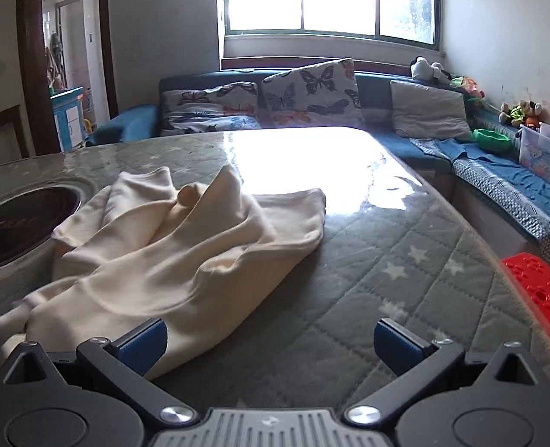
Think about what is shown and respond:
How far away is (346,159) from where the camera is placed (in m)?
0.486

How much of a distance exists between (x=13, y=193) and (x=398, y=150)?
165.5cm

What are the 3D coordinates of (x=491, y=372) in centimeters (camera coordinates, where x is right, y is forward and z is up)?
(5.4, 5.9, -3.5)

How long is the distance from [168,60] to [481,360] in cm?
230.2

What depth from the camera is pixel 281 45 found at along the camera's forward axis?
2430 millimetres

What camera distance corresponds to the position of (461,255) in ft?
0.879

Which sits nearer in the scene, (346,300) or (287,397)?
(287,397)

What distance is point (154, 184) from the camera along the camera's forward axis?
1.286 feet

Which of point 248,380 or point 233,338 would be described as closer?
point 248,380

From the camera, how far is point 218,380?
16.7 centimetres

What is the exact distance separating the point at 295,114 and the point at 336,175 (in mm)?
1584

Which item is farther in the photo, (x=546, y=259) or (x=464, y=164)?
(x=464, y=164)

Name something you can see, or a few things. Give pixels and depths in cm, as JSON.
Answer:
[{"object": "table", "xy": [421, 273], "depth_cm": 24.7}, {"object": "blue sofa", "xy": [132, 122], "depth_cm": 146.6}]

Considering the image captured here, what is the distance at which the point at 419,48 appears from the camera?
8.040 ft

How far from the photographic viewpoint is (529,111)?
1.463 meters

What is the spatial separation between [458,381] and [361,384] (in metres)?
0.104

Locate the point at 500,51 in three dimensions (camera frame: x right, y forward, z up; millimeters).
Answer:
(1683, 1699, 1328)

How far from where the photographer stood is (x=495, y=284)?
22.9cm
